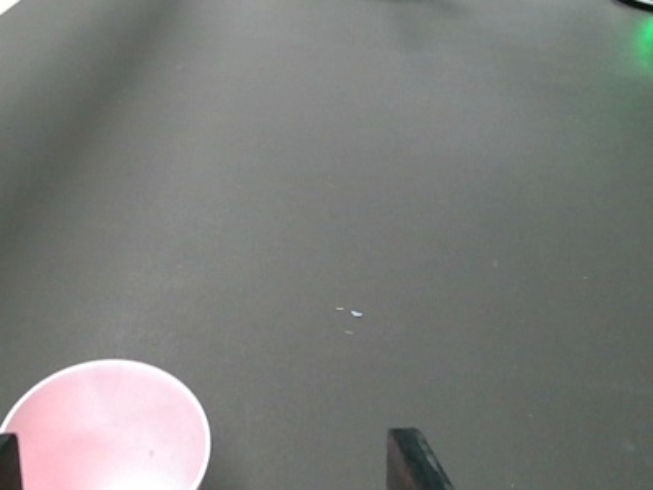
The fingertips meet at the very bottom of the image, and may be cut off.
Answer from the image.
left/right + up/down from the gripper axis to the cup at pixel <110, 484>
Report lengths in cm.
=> left by 5.3 cm and down by 6.3 cm
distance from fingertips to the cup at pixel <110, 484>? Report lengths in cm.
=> approx 14.7 cm
